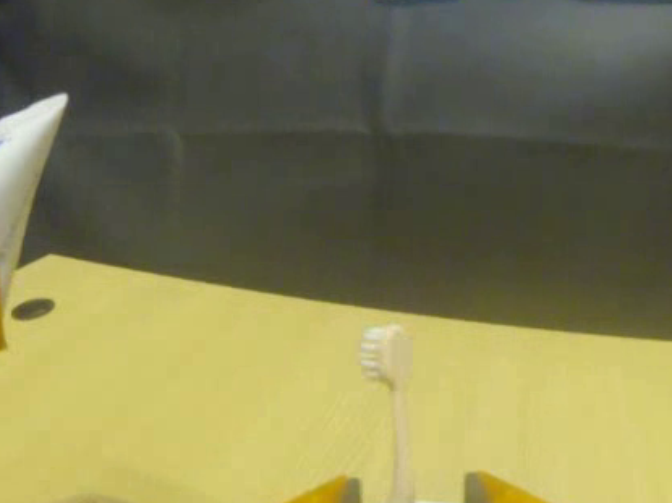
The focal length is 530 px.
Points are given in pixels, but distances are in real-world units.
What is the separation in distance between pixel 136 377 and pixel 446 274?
13.97 inches

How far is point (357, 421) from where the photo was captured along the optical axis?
0.347 meters

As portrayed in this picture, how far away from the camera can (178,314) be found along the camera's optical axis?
518 mm

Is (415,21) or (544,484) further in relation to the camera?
(415,21)

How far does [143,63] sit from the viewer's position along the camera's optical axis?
677 millimetres

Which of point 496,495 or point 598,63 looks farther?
point 598,63

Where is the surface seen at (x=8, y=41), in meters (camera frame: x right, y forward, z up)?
(-0.644, 0.764, 0.448)

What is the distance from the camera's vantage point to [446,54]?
0.504 metres

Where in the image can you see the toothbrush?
(397, 476)

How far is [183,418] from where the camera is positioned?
354 mm

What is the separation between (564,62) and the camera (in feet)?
1.480

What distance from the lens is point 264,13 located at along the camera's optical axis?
58.3 centimetres

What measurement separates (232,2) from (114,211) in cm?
39.9

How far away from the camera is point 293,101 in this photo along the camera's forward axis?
0.599 m

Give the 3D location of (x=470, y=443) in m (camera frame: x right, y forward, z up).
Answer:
(0.084, 0.309, -0.143)

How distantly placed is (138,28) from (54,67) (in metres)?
0.215

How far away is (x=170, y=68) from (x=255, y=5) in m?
0.159

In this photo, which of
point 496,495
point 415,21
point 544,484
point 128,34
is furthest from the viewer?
point 128,34
